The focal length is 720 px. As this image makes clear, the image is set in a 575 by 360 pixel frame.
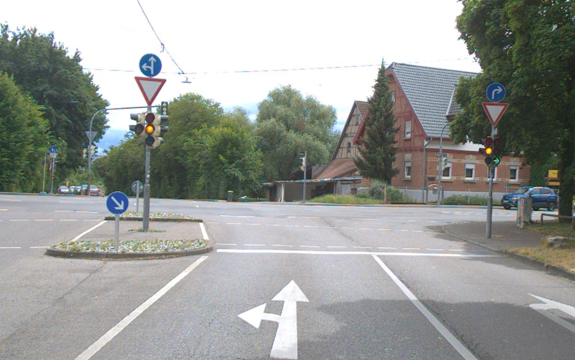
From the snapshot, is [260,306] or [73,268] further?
[73,268]

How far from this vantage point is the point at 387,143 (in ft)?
176

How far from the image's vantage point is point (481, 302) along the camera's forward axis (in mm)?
9694

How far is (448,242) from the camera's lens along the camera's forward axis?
789 inches

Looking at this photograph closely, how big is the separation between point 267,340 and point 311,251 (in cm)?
871

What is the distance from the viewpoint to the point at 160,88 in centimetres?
1909

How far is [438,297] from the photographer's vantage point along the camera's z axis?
32.7 feet

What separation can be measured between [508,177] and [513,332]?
50405mm

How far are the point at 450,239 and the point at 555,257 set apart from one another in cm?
726

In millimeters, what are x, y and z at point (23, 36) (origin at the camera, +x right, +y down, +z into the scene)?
(-23572, -12221, 65083)

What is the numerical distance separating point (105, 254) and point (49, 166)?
164 ft

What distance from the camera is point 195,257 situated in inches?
534

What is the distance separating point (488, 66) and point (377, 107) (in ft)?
89.1

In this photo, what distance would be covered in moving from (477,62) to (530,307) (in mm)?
20086

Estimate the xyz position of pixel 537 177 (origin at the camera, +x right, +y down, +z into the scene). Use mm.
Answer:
(19591, -213, 55406)

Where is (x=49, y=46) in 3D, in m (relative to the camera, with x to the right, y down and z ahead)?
(-21.44, -11.50, 65.72)

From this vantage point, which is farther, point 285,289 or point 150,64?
point 150,64

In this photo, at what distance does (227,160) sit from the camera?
2632 inches

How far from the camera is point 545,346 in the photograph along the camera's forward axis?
6977 mm

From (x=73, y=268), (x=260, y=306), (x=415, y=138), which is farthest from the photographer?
(x=415, y=138)

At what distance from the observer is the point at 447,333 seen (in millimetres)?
7441

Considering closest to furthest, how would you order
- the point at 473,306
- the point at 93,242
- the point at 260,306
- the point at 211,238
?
the point at 260,306
the point at 473,306
the point at 93,242
the point at 211,238

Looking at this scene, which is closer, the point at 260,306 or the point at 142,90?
the point at 260,306
